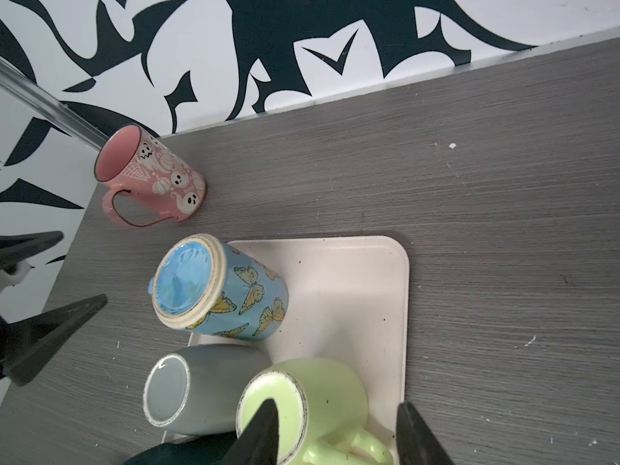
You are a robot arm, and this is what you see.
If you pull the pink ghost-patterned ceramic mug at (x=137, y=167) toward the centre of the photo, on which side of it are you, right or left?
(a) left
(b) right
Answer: (b) right
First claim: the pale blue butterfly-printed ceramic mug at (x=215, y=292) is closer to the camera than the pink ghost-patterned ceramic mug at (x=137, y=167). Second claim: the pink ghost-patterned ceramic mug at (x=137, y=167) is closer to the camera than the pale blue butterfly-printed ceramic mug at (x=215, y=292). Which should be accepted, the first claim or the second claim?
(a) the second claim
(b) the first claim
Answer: (b) the first claim
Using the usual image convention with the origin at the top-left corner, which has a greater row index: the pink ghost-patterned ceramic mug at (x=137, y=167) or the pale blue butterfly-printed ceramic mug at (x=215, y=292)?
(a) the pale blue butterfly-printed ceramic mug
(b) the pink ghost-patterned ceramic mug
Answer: (a) the pale blue butterfly-printed ceramic mug
